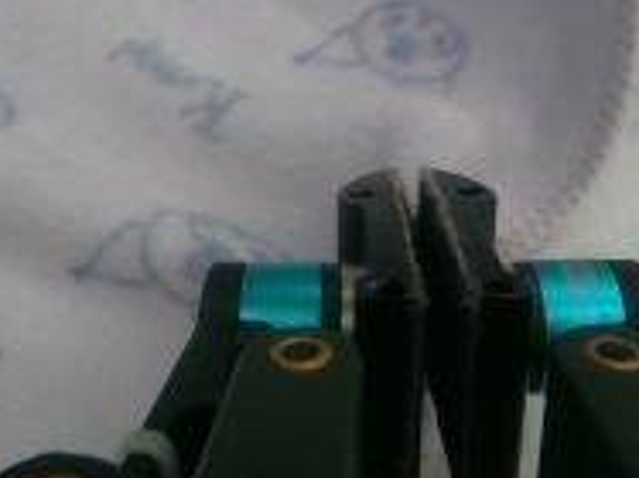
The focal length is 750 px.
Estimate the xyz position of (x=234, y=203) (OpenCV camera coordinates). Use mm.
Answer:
(-14, -6, 121)

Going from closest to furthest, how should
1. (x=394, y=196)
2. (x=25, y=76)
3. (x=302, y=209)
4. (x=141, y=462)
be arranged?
(x=141, y=462), (x=394, y=196), (x=302, y=209), (x=25, y=76)

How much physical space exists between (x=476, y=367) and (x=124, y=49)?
10.0 cm

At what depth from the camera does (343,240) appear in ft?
0.325

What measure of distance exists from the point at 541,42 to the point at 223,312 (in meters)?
0.083

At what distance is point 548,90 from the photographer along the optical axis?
124mm

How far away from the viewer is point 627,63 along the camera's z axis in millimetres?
121

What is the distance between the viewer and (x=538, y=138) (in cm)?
11.8

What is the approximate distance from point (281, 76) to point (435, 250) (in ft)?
0.193

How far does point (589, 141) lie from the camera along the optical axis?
0.110 m

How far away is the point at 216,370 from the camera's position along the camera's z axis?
78 millimetres

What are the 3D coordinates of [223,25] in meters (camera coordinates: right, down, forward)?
(-0.019, -0.043, 0.147)

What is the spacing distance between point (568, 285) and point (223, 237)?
0.182 feet

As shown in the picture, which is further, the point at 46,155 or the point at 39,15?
the point at 39,15

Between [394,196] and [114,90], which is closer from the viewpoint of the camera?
[394,196]

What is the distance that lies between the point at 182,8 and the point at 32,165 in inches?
1.87

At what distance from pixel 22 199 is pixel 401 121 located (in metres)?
0.064

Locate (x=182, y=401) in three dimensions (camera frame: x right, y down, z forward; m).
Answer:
(-0.013, 0.016, 0.074)

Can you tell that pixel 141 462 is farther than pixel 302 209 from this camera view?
No

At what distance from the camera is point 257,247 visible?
0.377ft

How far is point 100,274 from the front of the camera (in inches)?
4.54

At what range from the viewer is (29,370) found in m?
0.107

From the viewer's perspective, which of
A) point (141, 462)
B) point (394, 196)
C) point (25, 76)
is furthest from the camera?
point (25, 76)
